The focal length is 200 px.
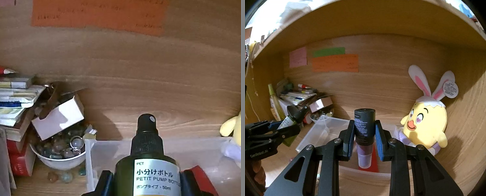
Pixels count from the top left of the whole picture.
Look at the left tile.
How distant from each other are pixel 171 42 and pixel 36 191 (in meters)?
0.32

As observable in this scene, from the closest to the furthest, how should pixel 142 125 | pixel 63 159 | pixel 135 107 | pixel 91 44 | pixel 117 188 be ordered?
pixel 117 188 < pixel 142 125 < pixel 63 159 < pixel 91 44 < pixel 135 107

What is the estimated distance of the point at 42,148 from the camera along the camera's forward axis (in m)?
0.27

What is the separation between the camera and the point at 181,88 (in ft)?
1.18

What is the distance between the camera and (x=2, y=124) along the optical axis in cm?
19.4

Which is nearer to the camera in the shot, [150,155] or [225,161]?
[150,155]

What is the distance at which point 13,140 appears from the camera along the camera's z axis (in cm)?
23.8

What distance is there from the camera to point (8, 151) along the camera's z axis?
0.804ft

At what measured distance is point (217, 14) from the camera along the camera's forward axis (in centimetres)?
29.7

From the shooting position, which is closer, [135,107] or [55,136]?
[55,136]

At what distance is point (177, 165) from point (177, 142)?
7.68 inches

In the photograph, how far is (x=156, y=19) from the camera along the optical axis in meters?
0.30

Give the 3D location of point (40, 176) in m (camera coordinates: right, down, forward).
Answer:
(-0.135, 0.121, 0.289)

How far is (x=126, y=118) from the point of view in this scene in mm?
372

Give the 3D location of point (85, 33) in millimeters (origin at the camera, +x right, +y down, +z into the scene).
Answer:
(-55, -100, 296)

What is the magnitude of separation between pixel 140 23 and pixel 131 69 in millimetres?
77

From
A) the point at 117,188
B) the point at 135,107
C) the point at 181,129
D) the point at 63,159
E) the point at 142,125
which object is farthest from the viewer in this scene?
the point at 181,129

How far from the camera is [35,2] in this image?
262 millimetres

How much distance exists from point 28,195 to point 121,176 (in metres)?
0.23

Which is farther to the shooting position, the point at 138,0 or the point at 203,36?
the point at 203,36

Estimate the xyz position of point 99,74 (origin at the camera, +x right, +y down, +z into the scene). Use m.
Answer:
(-0.034, -0.039, 0.329)

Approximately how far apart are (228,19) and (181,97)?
174 millimetres
